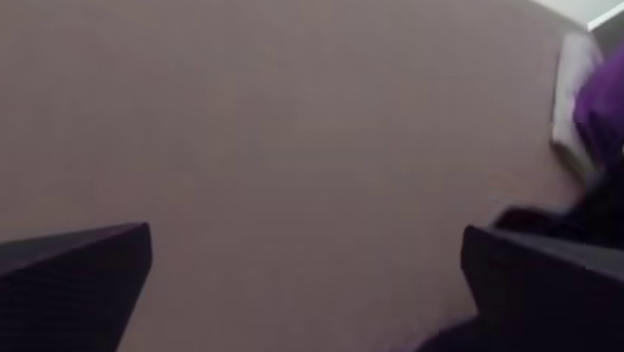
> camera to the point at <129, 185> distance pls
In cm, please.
approximately 24.0 cm
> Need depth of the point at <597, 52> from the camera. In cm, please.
approximately 60.2 cm
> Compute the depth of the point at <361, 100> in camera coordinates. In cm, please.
approximately 35.8 cm
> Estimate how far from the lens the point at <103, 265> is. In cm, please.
approximately 8.5 cm
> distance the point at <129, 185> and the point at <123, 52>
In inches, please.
approximately 2.9 in
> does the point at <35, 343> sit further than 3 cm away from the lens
yes
